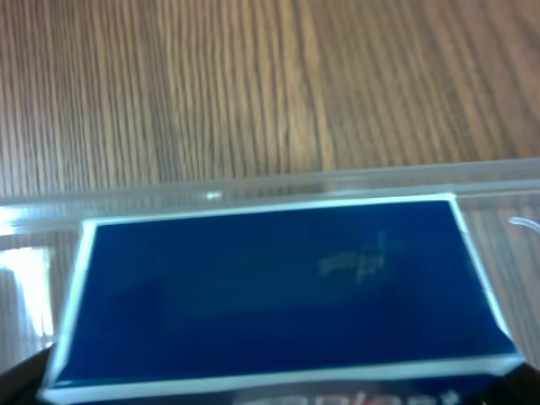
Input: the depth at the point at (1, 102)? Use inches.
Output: 6.7 in
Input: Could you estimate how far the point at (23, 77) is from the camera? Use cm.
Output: 17.0 cm
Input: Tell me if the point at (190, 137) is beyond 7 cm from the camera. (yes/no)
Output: yes
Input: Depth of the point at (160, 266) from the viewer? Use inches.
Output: 2.7 in
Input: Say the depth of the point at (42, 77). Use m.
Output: 0.170 m
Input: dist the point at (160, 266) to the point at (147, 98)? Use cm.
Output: 12.7 cm
